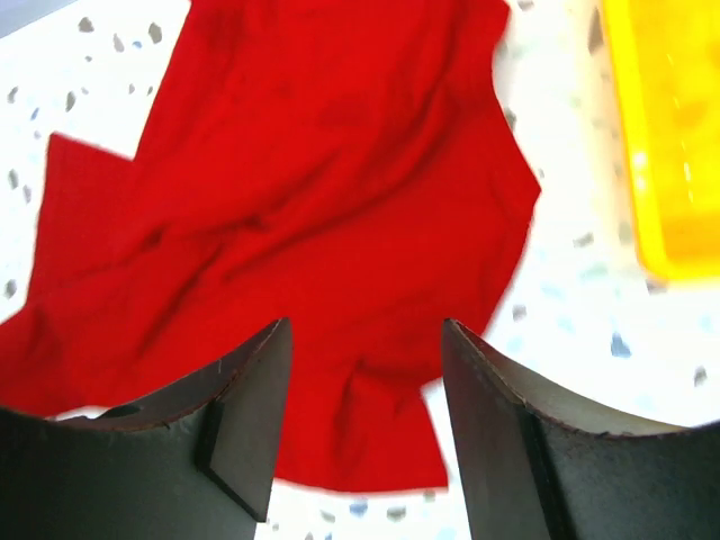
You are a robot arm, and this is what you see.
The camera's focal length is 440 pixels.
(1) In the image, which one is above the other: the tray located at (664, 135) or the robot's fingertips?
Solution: In the image, the tray located at (664, 135) is above the robot's fingertips.
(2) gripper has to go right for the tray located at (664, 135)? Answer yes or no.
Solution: Yes
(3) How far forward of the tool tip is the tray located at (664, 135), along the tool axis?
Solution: 16.4cm or so.
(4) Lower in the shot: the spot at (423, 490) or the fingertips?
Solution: In the shot, the spot at (423, 490) appears lower than the fingertips.
